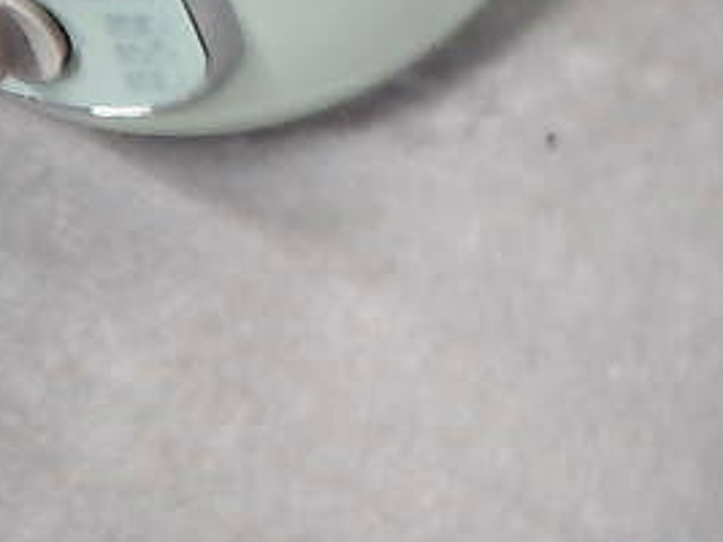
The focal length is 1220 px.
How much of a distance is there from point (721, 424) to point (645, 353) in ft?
0.101

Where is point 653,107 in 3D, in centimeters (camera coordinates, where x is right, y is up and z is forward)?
(9.7, 5.4, 41.4)

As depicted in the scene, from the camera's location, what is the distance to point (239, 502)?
1.207ft

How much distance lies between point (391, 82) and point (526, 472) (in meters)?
0.146

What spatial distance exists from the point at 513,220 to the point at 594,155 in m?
0.035

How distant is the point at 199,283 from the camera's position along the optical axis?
40.1 centimetres

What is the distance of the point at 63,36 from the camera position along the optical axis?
34.2 centimetres

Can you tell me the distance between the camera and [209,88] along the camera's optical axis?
36.0 centimetres

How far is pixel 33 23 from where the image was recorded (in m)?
0.333

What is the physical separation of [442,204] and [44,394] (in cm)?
14.4

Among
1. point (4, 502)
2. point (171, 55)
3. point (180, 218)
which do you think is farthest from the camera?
point (180, 218)

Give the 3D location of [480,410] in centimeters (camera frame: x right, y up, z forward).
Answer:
(3.7, -4.3, 37.4)

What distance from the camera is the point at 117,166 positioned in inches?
16.66

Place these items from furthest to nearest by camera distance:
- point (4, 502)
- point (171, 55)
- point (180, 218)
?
point (180, 218)
point (4, 502)
point (171, 55)

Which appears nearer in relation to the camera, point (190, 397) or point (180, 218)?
point (190, 397)

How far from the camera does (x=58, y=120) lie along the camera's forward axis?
0.433 metres

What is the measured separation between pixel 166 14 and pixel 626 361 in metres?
0.171

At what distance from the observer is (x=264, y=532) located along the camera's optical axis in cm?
36.3

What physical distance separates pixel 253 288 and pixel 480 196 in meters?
0.081

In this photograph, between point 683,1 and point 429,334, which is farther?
point 683,1

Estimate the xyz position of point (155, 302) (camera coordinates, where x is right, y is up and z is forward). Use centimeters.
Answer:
(-6.8, -1.0, 40.0)

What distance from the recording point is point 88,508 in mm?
371

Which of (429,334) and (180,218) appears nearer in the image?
(429,334)
